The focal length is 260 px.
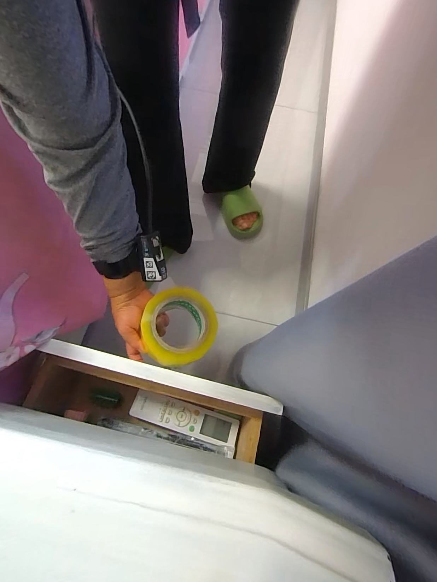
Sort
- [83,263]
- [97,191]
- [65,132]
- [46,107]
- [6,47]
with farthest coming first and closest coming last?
[83,263] > [97,191] > [65,132] > [46,107] > [6,47]

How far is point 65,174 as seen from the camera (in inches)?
10.75

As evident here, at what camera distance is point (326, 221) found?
2.003 feet

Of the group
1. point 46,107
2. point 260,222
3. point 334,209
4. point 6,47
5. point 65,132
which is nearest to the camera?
point 6,47

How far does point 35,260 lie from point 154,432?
0.333 meters

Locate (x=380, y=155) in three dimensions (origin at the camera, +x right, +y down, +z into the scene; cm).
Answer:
(27.2, -22.7, 43.6)

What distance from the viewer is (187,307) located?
424 millimetres

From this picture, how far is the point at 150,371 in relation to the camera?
37.3 cm

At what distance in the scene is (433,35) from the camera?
0.364m

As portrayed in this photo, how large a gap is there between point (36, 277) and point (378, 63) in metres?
0.730

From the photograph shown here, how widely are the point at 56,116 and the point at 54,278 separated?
27.7cm

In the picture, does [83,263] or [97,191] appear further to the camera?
[83,263]

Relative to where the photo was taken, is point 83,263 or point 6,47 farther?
point 83,263

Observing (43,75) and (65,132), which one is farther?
(65,132)

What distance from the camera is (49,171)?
0.905 feet

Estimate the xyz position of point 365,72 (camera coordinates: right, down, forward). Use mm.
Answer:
(320, -476, 566)

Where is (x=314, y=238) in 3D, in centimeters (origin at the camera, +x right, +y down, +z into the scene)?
(24.4, -13.4, 66.4)

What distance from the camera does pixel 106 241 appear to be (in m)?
0.330

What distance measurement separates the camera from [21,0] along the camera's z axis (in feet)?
0.490

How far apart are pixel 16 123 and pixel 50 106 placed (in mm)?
64

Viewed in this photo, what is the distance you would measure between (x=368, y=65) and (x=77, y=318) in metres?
0.789

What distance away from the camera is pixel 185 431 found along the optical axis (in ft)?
1.458

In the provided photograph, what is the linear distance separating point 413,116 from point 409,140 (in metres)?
0.038
